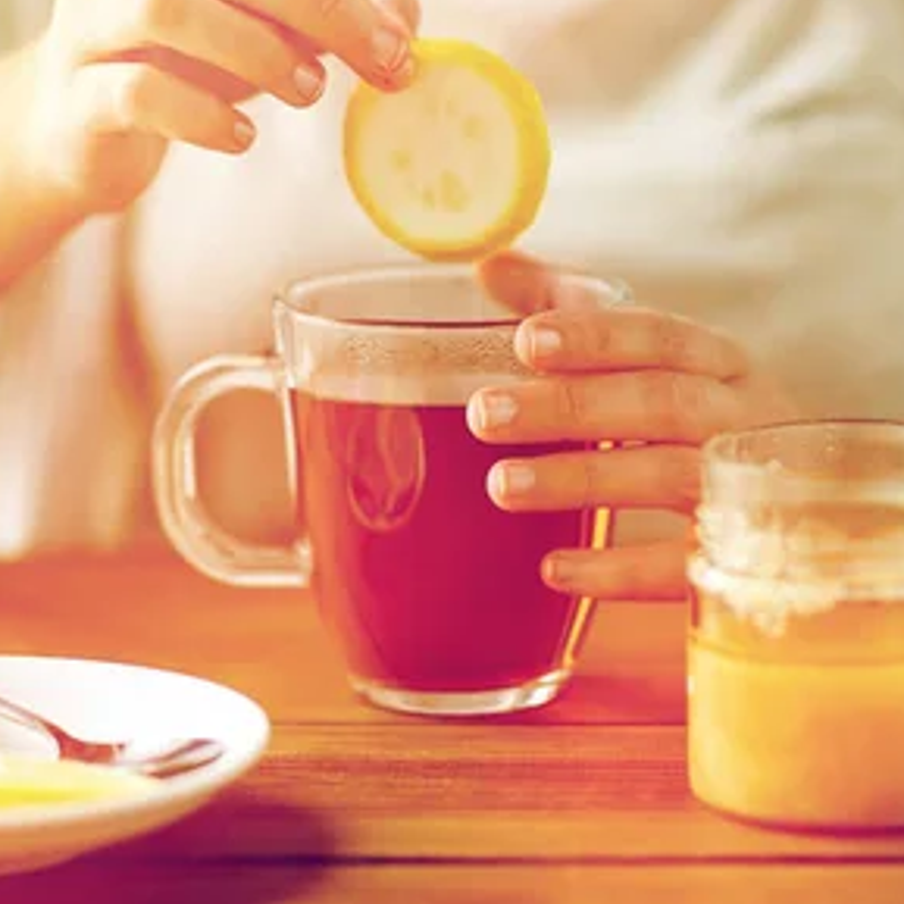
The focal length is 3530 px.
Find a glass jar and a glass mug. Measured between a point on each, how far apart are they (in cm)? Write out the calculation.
Glass jar: pixel (846, 627), depth ≈ 83.2 cm
Glass mug: pixel (392, 492), depth ≈ 91.0 cm
Offset in the image plane ≈ 10.8 cm
Depth offset = 91.0 − 83.2 = 7.8 cm
Distance = √(offset in the image plane² + depth offset²) = √(10.8² + 7.8²) = 13.3 cm
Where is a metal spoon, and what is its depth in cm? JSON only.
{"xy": [7, 708], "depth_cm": 87.6}
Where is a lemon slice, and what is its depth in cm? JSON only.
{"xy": [448, 154], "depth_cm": 95.4}
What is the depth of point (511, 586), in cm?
91.5
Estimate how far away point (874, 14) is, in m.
1.290
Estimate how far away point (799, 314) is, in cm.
126.5
